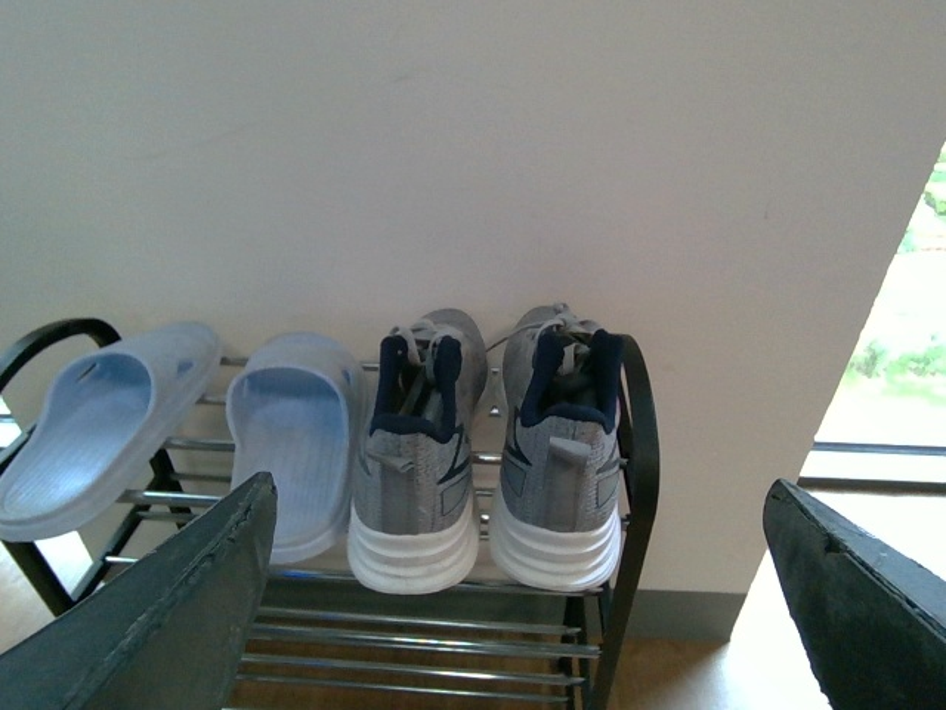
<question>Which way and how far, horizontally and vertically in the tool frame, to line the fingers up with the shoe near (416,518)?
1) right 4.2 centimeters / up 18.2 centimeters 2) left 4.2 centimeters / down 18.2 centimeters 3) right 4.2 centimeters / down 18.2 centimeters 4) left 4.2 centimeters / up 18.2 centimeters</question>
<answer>2</answer>
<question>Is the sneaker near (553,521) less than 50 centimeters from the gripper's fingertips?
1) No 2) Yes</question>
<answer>2</answer>
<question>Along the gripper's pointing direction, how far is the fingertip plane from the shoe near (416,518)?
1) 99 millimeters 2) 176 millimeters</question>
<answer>2</answer>
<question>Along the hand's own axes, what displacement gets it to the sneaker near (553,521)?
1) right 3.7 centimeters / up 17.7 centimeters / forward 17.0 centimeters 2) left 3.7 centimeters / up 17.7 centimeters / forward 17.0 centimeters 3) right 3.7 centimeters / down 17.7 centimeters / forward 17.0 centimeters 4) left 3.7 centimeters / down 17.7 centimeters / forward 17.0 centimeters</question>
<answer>3</answer>
